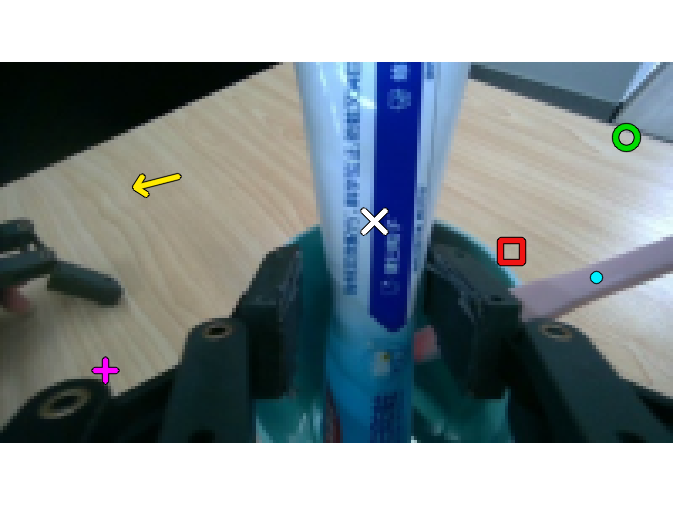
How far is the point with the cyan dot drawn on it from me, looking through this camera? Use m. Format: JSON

{"value_m": 0.074}

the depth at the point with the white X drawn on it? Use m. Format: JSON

{"value_m": 0.073}

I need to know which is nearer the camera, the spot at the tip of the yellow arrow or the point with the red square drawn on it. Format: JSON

{"value": "point with the red square drawn on it"}

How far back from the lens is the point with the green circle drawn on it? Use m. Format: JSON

{"value_m": 0.295}

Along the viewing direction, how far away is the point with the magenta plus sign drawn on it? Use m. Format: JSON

{"value_m": 0.206}

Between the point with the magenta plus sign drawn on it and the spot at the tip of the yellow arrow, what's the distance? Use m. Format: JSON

{"value_m": 0.179}

